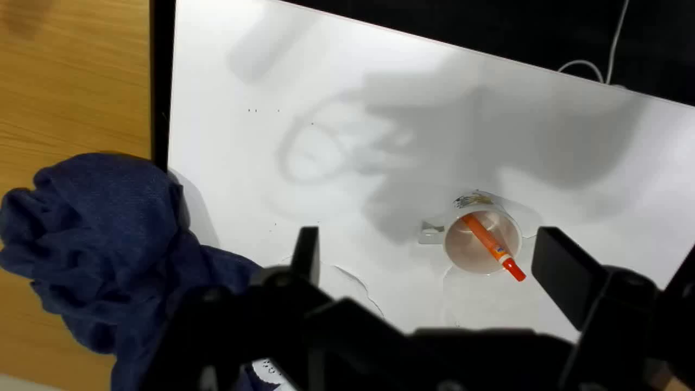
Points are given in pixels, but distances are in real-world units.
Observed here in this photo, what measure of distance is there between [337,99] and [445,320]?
391 millimetres

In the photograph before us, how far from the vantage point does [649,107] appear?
0.49m

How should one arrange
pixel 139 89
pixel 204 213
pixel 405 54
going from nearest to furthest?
pixel 405 54, pixel 139 89, pixel 204 213

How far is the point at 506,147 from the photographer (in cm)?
53.4

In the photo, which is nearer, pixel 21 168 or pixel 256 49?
pixel 256 49

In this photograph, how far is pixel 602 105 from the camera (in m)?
0.50

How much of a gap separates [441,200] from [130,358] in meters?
0.54

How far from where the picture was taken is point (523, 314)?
24.72 inches

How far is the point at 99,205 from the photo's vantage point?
21.42 inches

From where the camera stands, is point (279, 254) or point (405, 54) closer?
point (405, 54)

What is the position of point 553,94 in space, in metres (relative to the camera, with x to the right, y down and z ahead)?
(0.253, -0.130, 0.501)

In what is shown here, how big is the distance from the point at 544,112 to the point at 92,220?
62.2cm

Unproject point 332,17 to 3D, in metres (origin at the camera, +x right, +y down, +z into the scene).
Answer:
(-0.024, -0.225, 0.496)

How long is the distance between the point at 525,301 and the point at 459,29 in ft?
3.16

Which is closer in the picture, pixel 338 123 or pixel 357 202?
pixel 338 123

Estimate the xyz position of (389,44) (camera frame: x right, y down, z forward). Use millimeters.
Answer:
(48, -192, 501)

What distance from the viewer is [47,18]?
0.51m

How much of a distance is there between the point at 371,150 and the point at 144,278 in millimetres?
379

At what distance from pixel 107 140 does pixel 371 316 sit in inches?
24.17

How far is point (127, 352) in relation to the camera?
0.62 metres

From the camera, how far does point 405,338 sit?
8.6 centimetres

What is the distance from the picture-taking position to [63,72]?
0.54 meters

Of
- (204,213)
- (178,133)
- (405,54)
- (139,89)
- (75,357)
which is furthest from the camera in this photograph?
(75,357)
